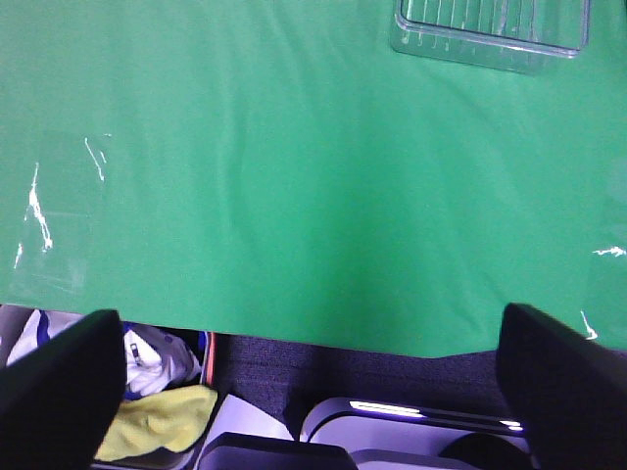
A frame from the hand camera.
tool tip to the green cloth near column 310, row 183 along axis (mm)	239
